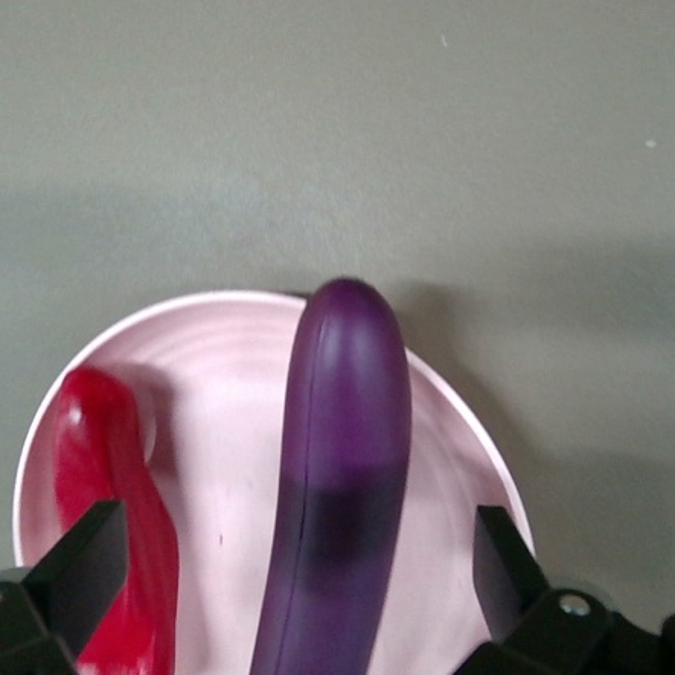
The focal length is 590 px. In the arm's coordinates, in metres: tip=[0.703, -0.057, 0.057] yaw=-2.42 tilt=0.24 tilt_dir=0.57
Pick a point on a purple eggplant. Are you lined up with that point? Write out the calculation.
Purple eggplant: pixel (335, 477)
Where the gripper would land: (301, 539)
Gap right in the picture: about 0.012 m
Gap up in the picture: about 0.019 m
Picture right, in the arm's axes = (cos(yaw), sin(yaw)) = (cos(-2.42), sin(-2.42)) = (-0.751, -0.661)
Picture up, in the arm's axes = (-sin(yaw), cos(yaw)) = (0.661, -0.751)
Move = gap right * picture right + gap up * picture up = 0.012 * (-0.751, -0.661) + 0.019 * (0.661, -0.751) = (0.004, -0.022) m
Target = tip + move = (0.703, -0.057) + (0.004, -0.022) = (0.707, -0.079) m
Length of the move = sqrt(0.004^2 + (-0.022)^2) = 0.022 m
Lined up (within 0.02 m)? 0.022 >= 0.02, so no
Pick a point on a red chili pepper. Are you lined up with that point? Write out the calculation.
Red chili pepper: pixel (156, 569)
Where the gripper would land: (301, 539)
Gap right in the picture: about -0.068 m
Gap up in the picture: about -0.033 m
Picture right, in the arm's axes = (cos(yaw), sin(yaw)) = (cos(-2.42), sin(-2.42)) = (-0.751, -0.661)
Picture up, in the arm's axes = (-sin(yaw), cos(yaw)) = (0.661, -0.751)
Move = gap right * picture right + gap up * picture up = -0.068 * (-0.751, -0.661) + (-0.033) * (0.661, -0.751) = (0.029, 0.070) m
Target = tip + move = (0.703, -0.057) + (0.029, 0.070) = (0.732, 0.013) m
Length of the move = sqrt(0.029^2 + 0.070^2) = 0.076 m
Lined up (within 0.02 m)? 0.076 >= 0.02, so no
